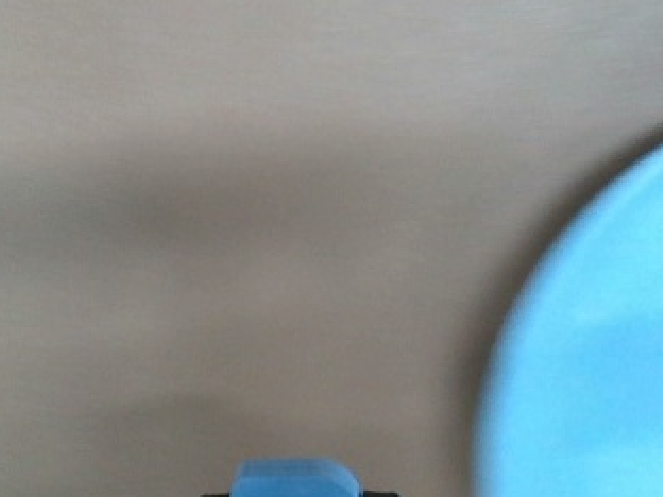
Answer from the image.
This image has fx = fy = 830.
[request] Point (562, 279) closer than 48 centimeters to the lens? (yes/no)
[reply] yes
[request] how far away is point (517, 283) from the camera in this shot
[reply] 22.8 centimeters
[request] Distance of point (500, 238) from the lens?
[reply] 22.6 centimeters
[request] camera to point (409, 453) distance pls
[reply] 24.0 centimeters
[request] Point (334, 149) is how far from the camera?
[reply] 22.4 centimeters
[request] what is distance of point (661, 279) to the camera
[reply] 22.2 centimeters
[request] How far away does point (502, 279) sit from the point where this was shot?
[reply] 22.8 centimeters
